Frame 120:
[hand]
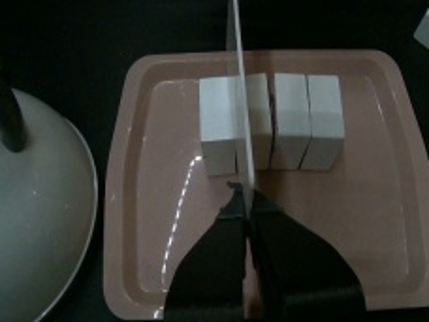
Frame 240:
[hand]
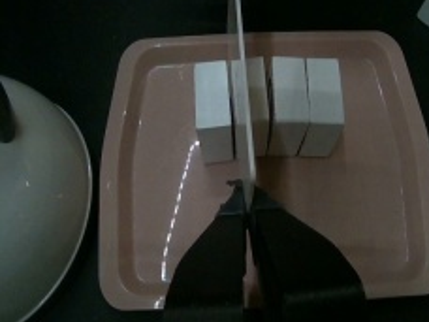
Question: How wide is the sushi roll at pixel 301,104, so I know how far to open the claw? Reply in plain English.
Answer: Looks like 0.8 in.

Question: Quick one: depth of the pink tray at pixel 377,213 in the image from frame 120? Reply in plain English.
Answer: 7.9 in or so.

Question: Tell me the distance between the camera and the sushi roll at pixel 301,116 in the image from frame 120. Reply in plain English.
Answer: About 7.0 in from the camera.

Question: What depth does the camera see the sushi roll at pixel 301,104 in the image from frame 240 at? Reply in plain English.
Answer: 6.7 in from the camera.

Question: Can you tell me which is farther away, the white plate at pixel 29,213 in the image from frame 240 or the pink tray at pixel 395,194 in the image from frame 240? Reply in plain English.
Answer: My answer is the pink tray.

